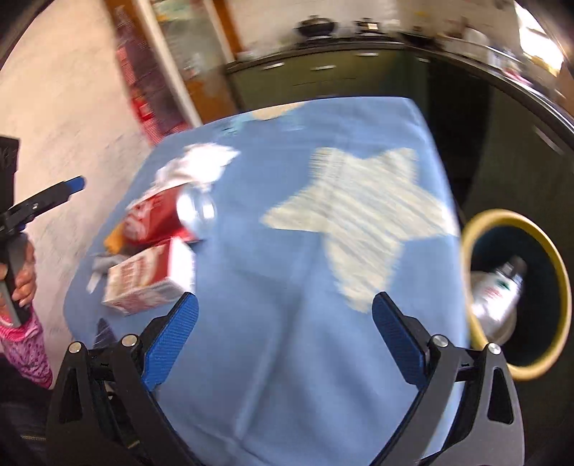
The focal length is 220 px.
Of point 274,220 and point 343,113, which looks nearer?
point 274,220

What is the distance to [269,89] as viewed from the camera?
1.318 meters

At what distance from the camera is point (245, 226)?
9.41 inches

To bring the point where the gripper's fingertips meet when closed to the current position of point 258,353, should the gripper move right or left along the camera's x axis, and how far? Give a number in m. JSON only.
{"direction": "left", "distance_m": 0.021}

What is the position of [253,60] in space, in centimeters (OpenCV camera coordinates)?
(-22.6, -127.4, 122.1)

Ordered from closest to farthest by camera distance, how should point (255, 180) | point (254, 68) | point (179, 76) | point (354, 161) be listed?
point (354, 161)
point (255, 180)
point (179, 76)
point (254, 68)

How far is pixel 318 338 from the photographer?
0.147m

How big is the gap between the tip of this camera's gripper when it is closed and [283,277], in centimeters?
5.8

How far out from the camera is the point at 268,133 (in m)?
0.374

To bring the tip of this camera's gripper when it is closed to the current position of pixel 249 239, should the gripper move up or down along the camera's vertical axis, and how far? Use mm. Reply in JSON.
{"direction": "up", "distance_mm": 32}

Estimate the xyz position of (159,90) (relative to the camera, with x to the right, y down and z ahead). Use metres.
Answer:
(-0.650, -0.753, 0.826)

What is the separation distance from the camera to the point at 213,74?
3.619 ft

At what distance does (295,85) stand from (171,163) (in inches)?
53.16

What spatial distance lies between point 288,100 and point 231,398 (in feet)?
5.408

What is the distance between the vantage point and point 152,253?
0.199m

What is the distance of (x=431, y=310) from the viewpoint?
13.3 cm

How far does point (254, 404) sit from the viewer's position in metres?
0.124

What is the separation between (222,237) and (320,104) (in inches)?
12.61

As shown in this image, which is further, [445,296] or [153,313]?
[153,313]

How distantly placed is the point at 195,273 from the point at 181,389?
119 millimetres

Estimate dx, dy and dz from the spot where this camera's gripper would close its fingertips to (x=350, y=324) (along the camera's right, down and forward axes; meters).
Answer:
(0.047, 0.029, 0.018)

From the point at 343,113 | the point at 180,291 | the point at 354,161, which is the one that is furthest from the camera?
the point at 343,113

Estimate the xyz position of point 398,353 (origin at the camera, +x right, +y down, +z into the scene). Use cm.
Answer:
(4.8, 5.0, 7.5)

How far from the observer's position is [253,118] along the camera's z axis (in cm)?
40.9

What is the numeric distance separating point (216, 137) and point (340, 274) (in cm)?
39.5

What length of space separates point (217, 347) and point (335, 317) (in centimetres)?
9.9

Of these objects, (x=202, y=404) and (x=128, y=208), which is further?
(x=128, y=208)
